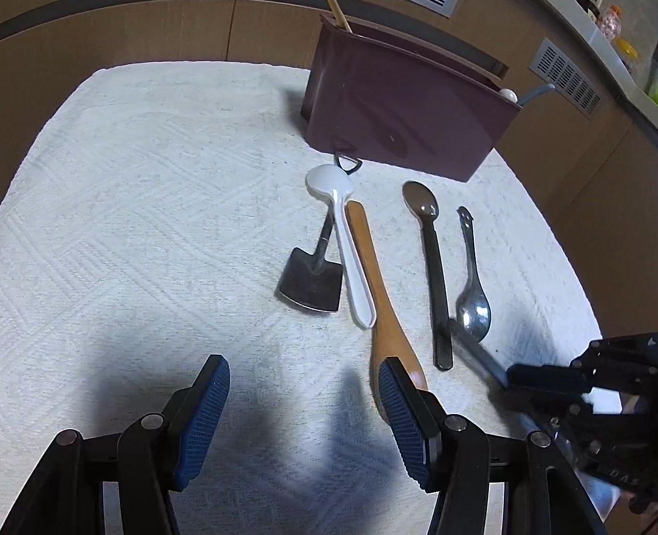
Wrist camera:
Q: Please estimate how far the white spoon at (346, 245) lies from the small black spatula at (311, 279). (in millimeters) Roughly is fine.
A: It comes to 37mm.
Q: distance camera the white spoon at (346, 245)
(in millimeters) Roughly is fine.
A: 191mm.
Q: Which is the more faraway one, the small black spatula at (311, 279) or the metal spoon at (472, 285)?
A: Looks like the metal spoon.
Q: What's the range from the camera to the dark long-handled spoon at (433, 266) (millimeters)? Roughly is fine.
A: About 202mm.
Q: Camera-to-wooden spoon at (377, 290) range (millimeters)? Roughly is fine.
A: The depth is 175mm.
